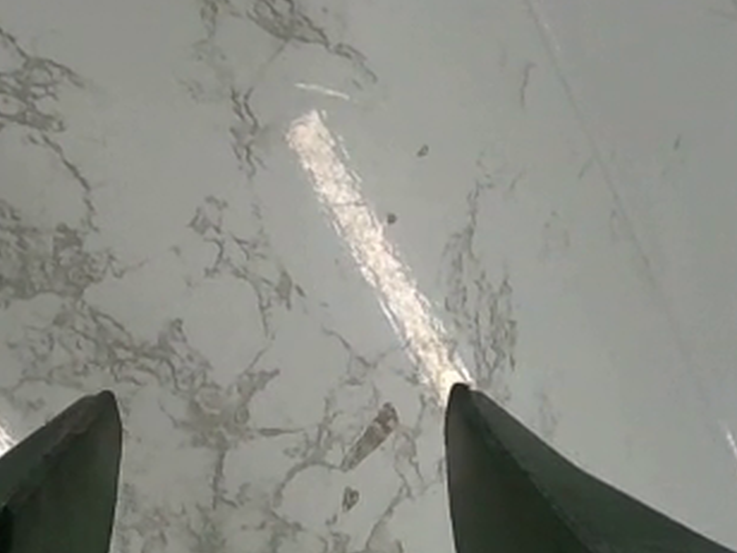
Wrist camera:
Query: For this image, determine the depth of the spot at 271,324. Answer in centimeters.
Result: Roughly 28.4cm
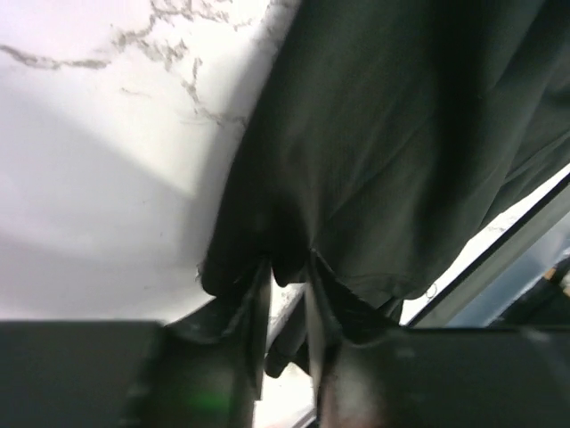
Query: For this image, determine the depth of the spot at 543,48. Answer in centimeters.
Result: Roughly 11.6cm
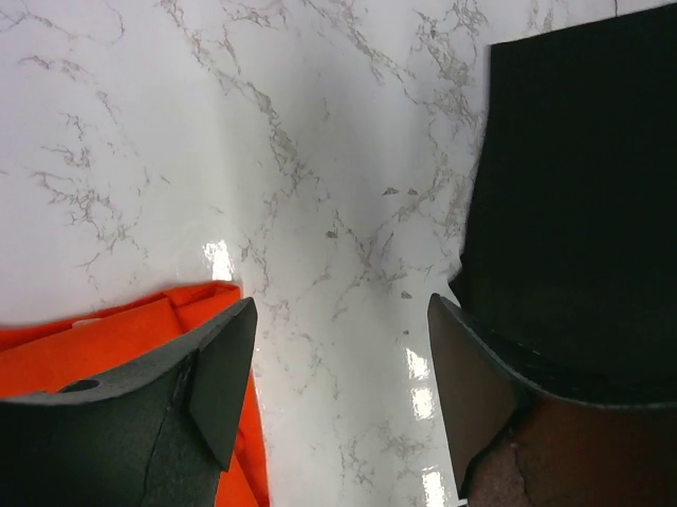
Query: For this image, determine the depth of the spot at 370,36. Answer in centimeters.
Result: Roughly 33.8cm
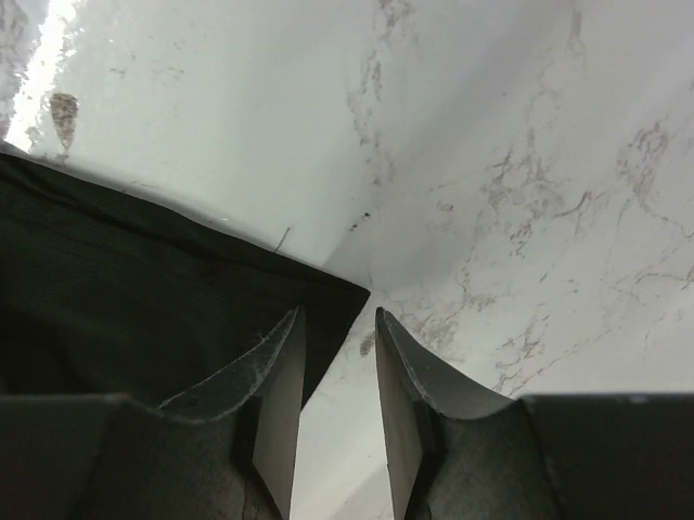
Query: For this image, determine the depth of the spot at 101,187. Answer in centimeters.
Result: Roughly 12.7cm
